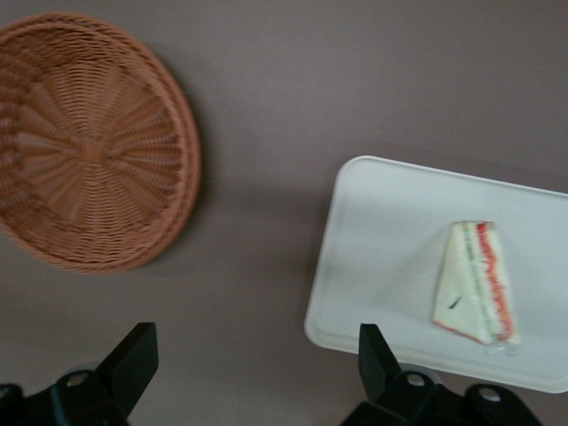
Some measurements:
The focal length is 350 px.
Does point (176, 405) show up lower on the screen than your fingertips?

yes

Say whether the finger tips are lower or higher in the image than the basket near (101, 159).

lower

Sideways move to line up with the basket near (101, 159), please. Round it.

22 centimeters to the left

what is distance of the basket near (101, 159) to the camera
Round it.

43 centimeters

